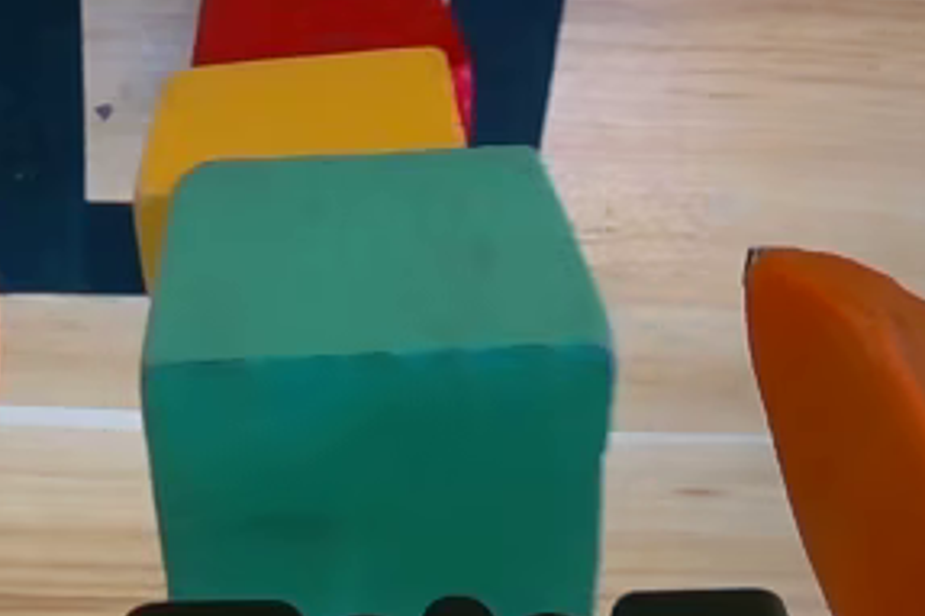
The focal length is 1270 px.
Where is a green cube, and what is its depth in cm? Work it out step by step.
Pixel: (378, 337)
Endpoints: (146, 408), (610, 384)
Span in the image = √((610 − 146)² + (408 − 384)²) = 465 px
Actual span ≈ 4.1 cm
Depth = focal length × actual span ÷ span in the image = 1270 × 4.1 ÷ 465 = 11.2 cm
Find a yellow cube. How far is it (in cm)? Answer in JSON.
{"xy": [336, 104], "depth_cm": 15.8}
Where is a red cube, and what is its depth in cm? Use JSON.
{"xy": [249, 24], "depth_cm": 19.8}
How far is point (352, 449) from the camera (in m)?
0.11
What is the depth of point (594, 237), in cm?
23.7
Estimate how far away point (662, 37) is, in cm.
21.8
